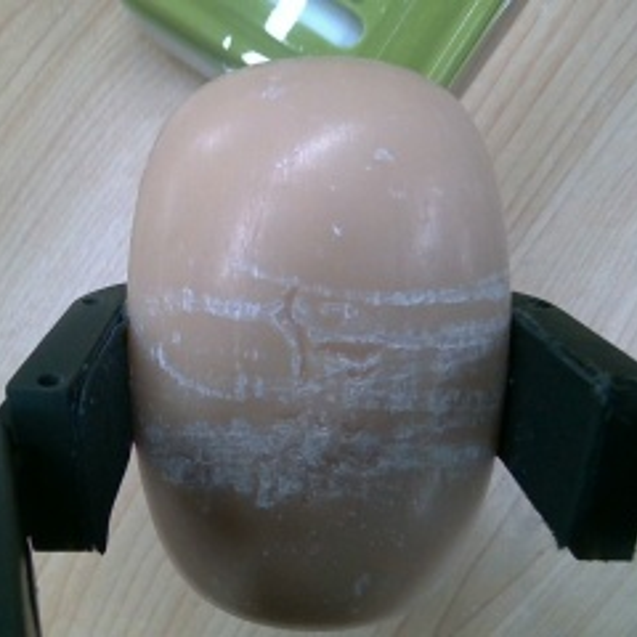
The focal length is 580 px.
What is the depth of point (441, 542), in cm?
7.8
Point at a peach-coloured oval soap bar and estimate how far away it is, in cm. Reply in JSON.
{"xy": [322, 298], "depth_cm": 6.6}
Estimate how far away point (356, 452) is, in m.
0.070
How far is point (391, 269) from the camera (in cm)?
6.6
